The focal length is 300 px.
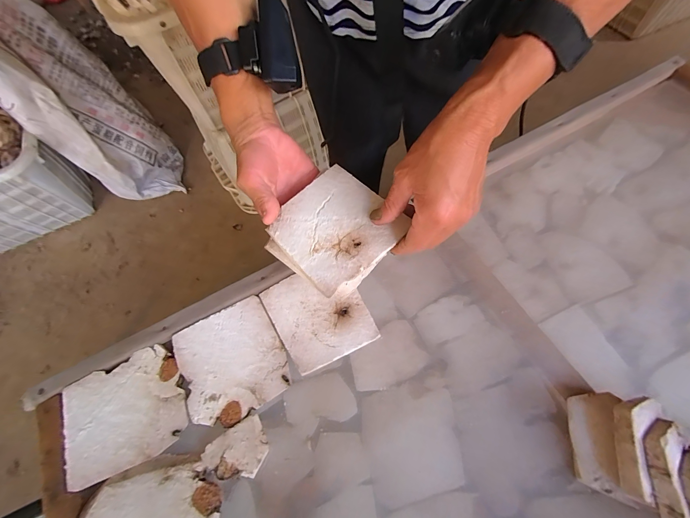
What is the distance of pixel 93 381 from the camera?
1.022ft

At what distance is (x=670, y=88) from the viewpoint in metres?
0.477

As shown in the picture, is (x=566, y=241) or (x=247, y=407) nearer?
(x=247, y=407)

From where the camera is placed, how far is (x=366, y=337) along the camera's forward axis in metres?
0.328

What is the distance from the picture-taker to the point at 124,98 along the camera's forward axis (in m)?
0.993

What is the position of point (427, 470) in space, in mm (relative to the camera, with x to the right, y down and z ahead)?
(90, 232, 327)

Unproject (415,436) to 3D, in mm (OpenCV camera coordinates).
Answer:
(80, 202, 341)

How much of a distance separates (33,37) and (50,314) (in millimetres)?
806

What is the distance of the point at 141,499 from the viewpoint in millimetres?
274

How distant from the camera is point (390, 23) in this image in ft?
1.030

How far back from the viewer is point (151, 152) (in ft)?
3.355

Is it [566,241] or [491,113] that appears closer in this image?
[491,113]

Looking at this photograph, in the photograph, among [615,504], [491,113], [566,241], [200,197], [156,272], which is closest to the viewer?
[491,113]

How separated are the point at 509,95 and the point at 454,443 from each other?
34.5cm

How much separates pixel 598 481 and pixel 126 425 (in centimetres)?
43.8

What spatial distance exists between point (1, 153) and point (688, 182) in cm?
151.9

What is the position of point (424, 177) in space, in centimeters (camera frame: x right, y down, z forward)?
(6.2, -6.4, 23.2)

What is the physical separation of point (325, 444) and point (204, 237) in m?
0.843

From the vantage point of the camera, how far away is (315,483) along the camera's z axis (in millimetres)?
324

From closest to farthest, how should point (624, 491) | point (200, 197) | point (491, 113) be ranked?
1. point (491, 113)
2. point (624, 491)
3. point (200, 197)

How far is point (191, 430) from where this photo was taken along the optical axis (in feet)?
1.014

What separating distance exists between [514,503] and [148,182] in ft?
4.123

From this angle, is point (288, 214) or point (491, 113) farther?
point (288, 214)
